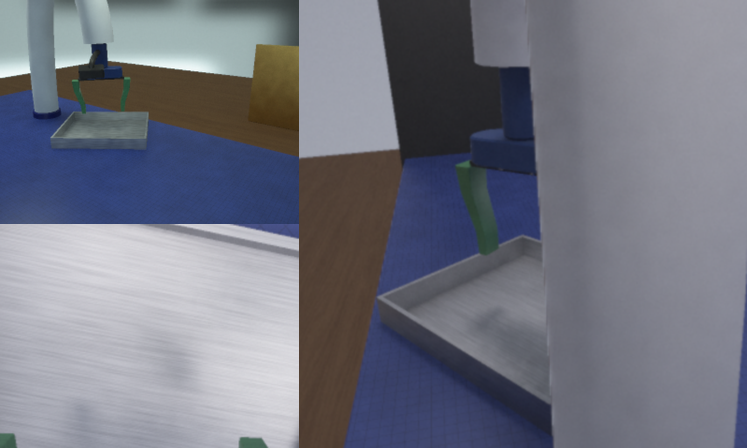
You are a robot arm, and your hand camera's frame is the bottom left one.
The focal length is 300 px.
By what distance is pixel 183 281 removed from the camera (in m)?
0.17

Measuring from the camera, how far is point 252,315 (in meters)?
0.17

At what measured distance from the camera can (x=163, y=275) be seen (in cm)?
17.2

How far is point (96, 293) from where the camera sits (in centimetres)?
17.8

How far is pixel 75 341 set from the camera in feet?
0.61

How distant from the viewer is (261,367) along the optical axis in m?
0.18
